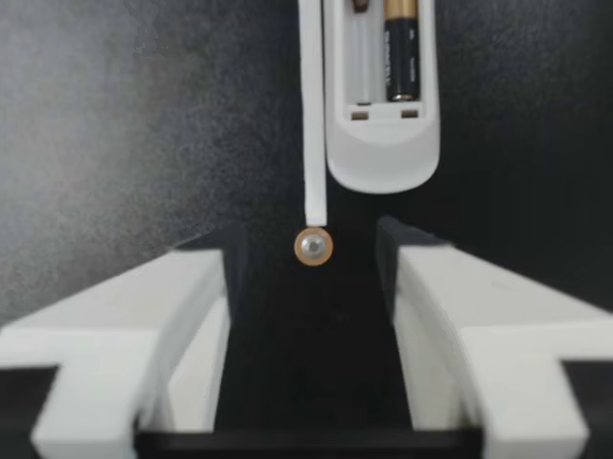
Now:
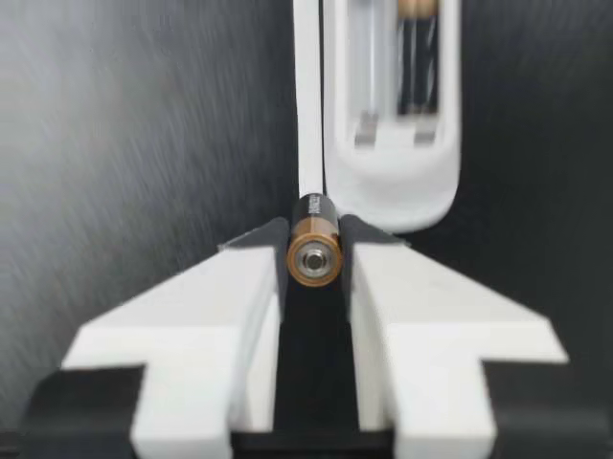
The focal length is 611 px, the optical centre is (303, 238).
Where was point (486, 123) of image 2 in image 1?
[460, 108]
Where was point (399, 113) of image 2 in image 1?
[388, 96]
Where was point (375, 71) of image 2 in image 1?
[368, 63]
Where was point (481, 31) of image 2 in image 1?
[453, 34]
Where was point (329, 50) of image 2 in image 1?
[331, 47]
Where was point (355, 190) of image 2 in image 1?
[354, 161]
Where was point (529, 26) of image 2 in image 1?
[491, 30]
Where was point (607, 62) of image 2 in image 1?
[556, 58]
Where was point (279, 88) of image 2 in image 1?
[291, 83]
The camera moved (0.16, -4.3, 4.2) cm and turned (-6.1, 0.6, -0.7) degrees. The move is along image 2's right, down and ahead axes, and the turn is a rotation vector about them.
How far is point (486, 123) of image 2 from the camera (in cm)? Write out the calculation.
Match in image 1: (460, 108)
Lens distortion: small
Corrected for the turn = (460, 108) rotated by (6.1, -0.6, 0.7) degrees = (460, 41)
Shift in y = 41 − 123 = -82 px
Pixels from centre = 41 − 238 = -197 px
Depth = (focal length × move down − pixels from centre × move ahead) ÷ shift = (611 × (-4.3) − (-197) × 4.2) ÷ (-82) = (-2627.3 − (-827.4)) ÷ (-82) = -1799.9 ÷ (-82) = 22.0 cm
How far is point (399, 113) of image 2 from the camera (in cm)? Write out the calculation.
Match in image 1: (388, 96)
Lens distortion: small
Corrected for the turn = (388, 96) rotated by (6.1, -0.6, 0.7) degrees = (386, 27)
Shift in y = 27 − 113 = -86 px
Pixels from centre = 27 − 238 = -211 px
Depth = (focal length × move down − pixels from centre × move ahead) ÷ shift = (611 × (-4.3) − (-211) × 4.2) ÷ (-86) = (-2627.3 − (-886.2)) ÷ (-86) = -1741.1 ÷ (-86) = 20.2 cm
